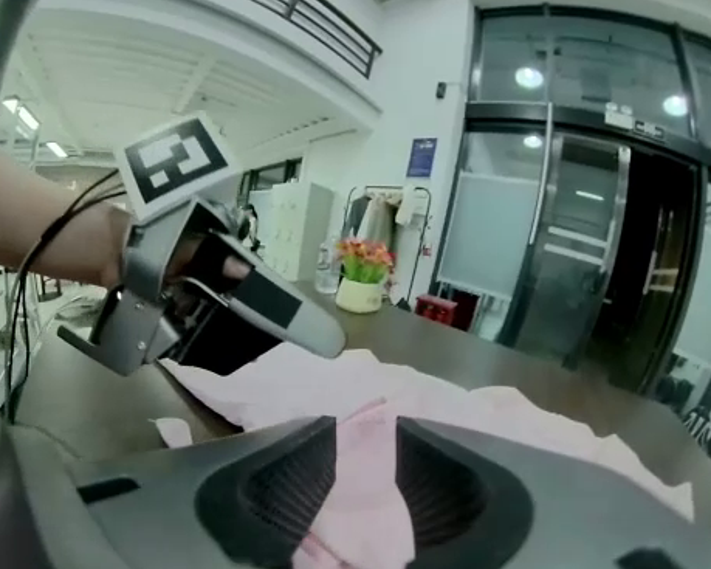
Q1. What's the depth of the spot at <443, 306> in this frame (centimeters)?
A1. 202.0 centimeters

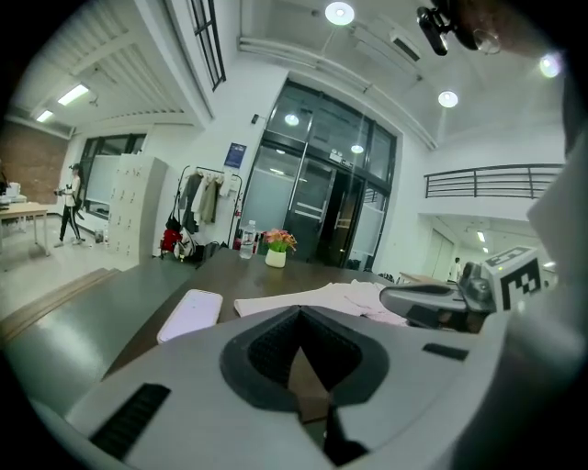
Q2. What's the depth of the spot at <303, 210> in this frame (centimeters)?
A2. 290.2 centimeters

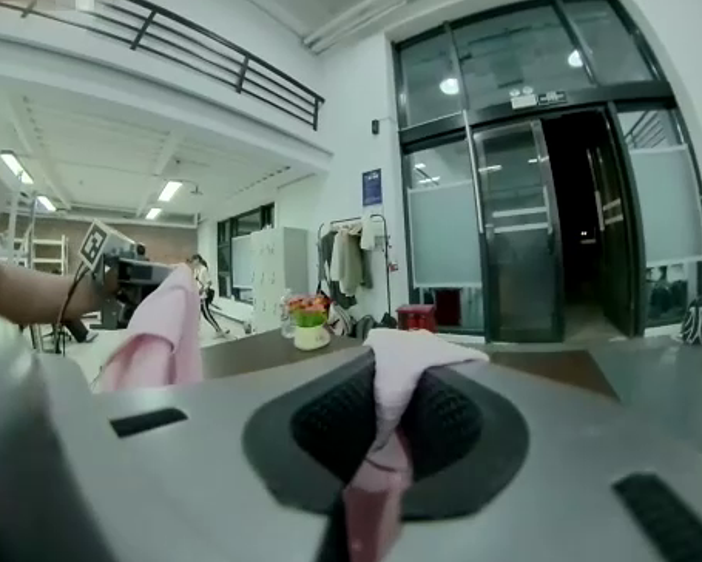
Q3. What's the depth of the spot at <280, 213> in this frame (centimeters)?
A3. 400.2 centimeters

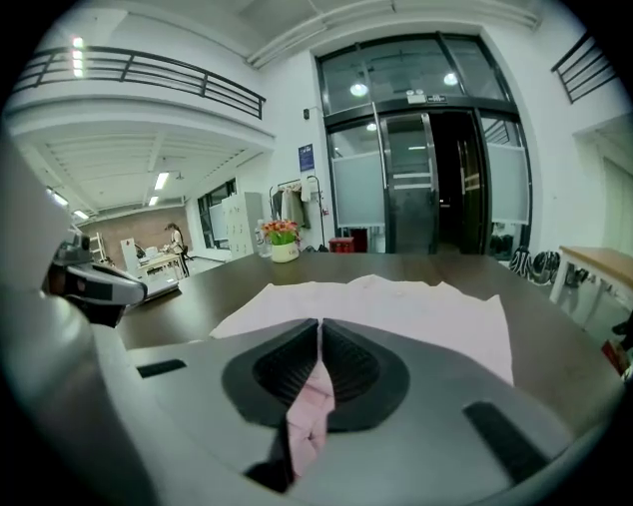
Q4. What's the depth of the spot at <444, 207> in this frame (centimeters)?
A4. 199.1 centimeters

